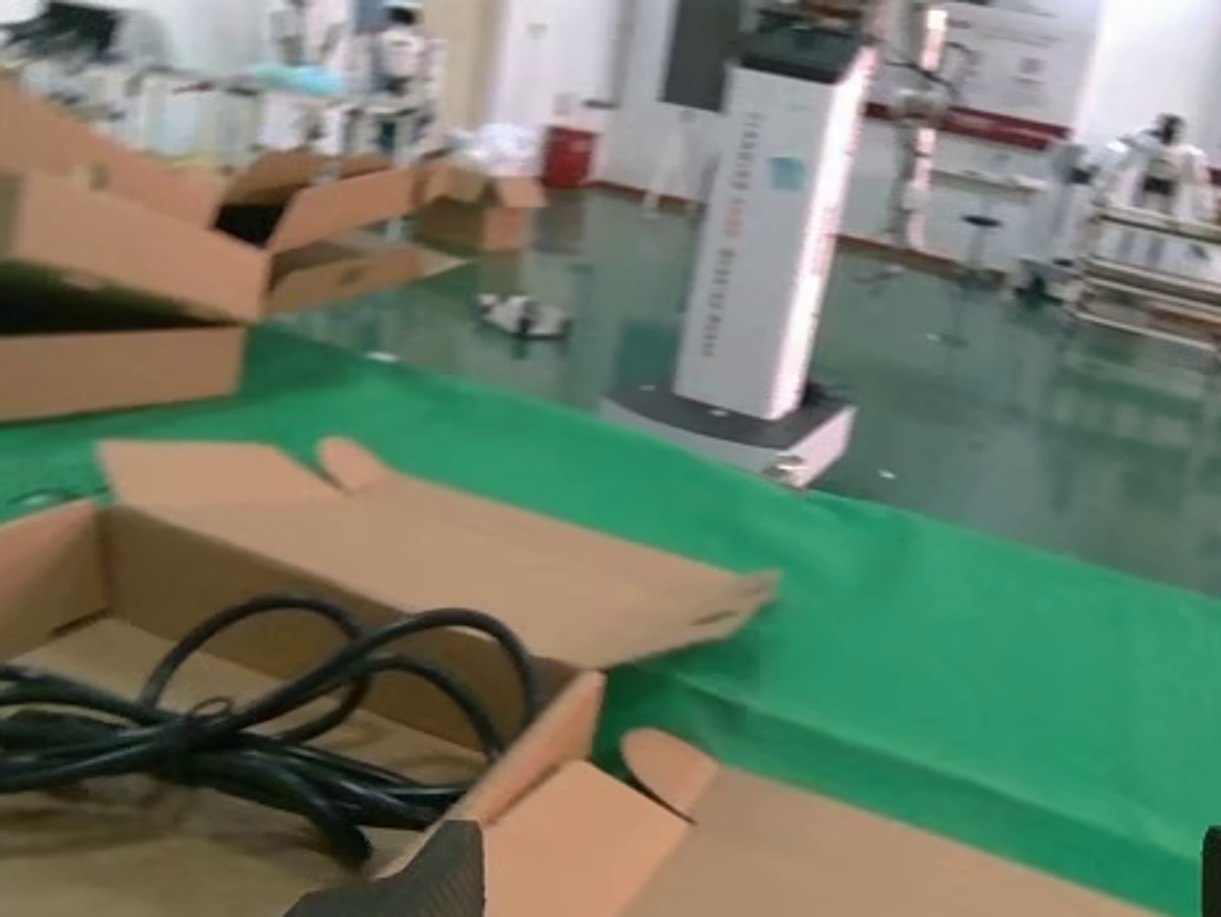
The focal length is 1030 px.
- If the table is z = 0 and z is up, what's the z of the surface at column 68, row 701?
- ~3.8 cm.
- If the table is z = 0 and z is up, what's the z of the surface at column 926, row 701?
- ~0.0 cm.
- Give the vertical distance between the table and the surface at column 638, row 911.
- ~2.5 cm.
